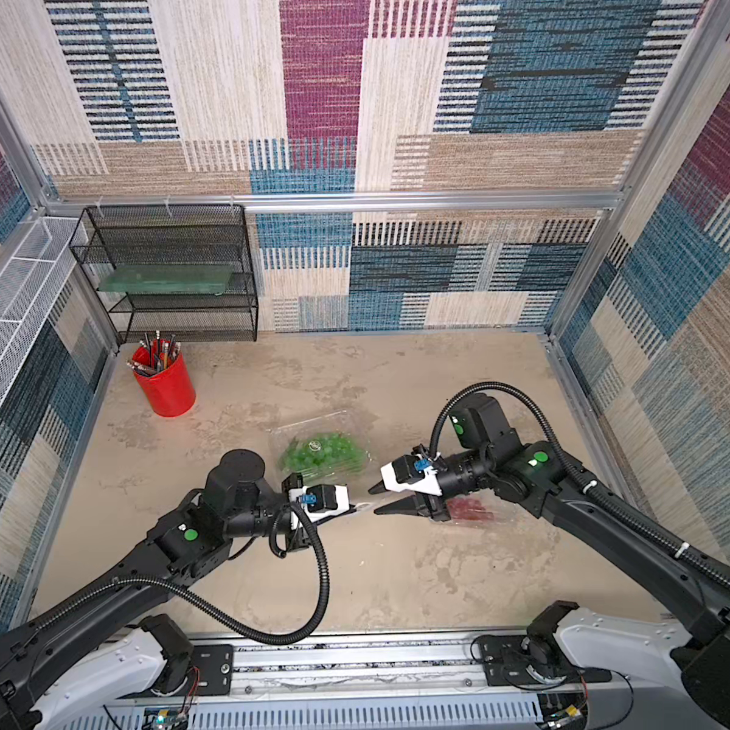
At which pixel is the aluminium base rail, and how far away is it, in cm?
(427, 681), 74.1 cm
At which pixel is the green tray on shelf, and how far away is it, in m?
(134, 279), 1.000 m
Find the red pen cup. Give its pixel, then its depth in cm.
(161, 371), 97.1 cm
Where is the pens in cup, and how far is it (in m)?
(156, 356), 1.008 m
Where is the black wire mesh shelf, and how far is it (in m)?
(154, 269), 1.092 m
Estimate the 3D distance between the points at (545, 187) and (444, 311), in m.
0.371
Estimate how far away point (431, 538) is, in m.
0.887
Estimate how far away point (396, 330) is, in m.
1.272
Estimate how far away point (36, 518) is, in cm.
92.3
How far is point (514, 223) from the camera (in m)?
1.032
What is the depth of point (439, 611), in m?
0.808
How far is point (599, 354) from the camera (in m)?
1.094
